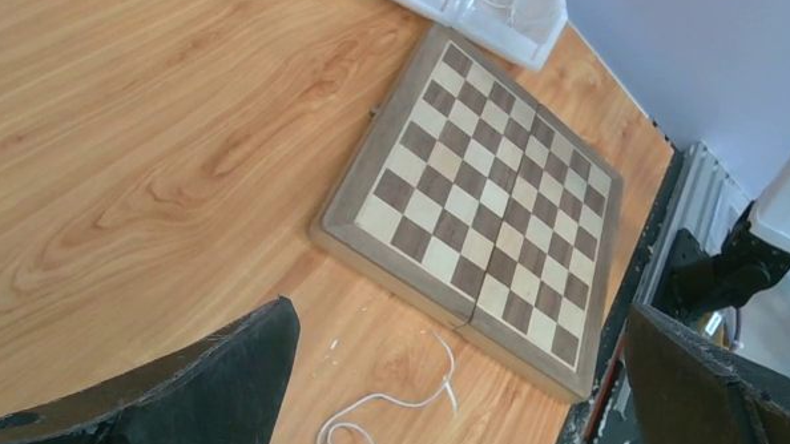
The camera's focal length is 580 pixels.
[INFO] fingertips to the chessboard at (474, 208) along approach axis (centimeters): 27.1
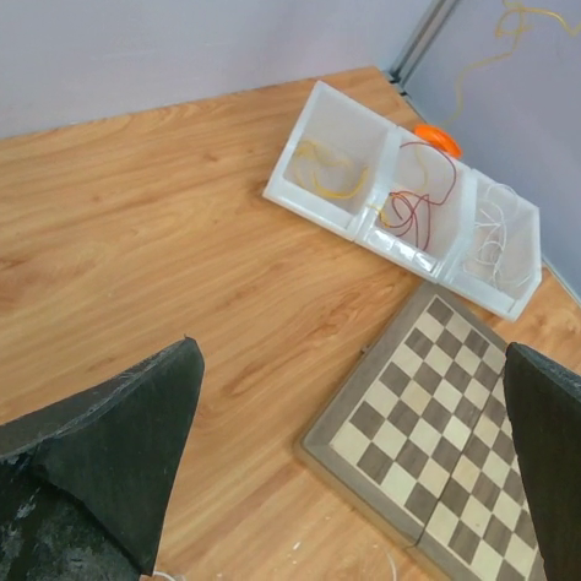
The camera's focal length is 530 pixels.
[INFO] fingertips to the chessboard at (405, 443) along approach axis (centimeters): 13.8
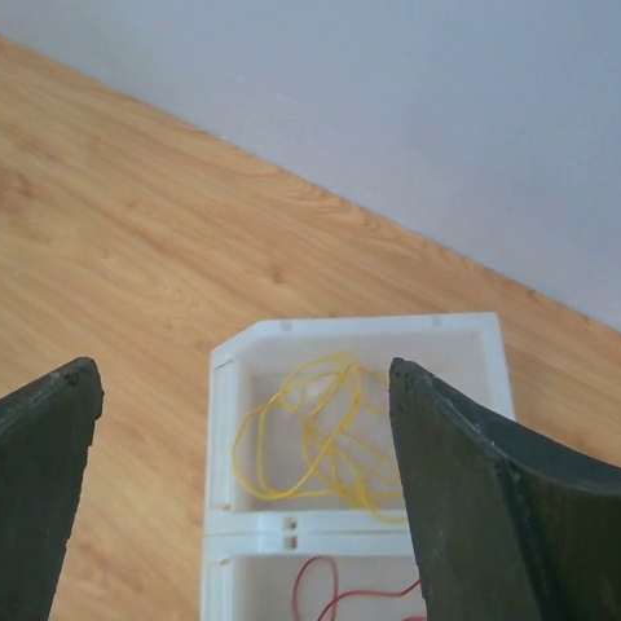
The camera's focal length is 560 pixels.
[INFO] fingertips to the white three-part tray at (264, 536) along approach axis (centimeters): 1.3
